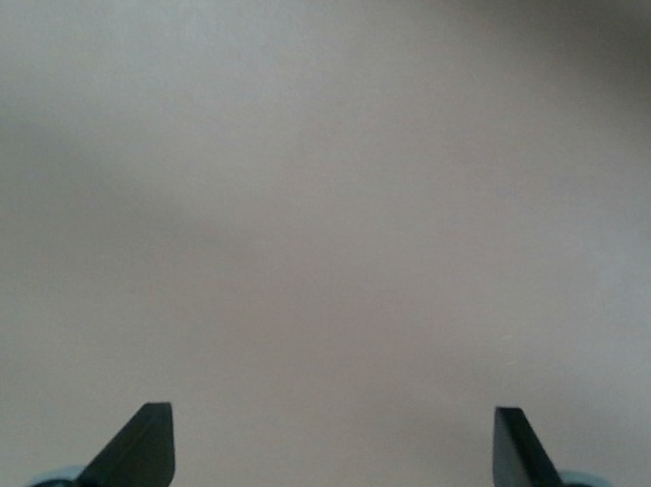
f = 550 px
Judging from the image, how far is the surface at <186, 293> from the surface at <351, 401> (inches)?

6.9

Estimate how far from the lens the surface at <269, 344> is. Use inches.

19.5

How far off is the surface at <348, 477> from whoever took this picture (inches)?

19.6

Give me the range from the camera to the surface at <240, 113>. Use inches.

18.8

What is the Euclidean distance between the surface at <100, 411> and the surface at <348, 477> (inches)?

9.2

Along the viewing direction, how far away is the surface at <186, 293> (inches)?

19.7

How far away does the surface at <644, 186> sit from the point where this was shot (inches)?

17.2

